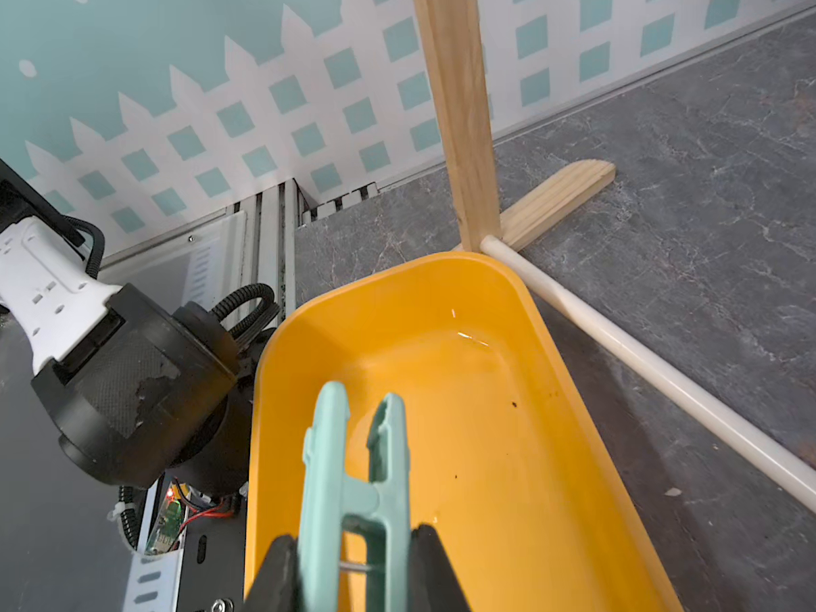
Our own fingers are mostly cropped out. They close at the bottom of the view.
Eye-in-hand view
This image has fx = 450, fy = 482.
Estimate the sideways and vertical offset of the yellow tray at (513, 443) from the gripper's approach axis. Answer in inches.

The sideways and vertical offset from the gripper's axis to the yellow tray at (513, 443) is 3.7 in right and 3.6 in down.

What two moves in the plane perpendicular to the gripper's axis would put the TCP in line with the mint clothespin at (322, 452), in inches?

The gripper should go 0.2 in left and 0.9 in up.

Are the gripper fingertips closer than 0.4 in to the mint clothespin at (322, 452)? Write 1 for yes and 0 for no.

0

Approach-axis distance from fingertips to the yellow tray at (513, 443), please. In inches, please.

5.5 in or so.

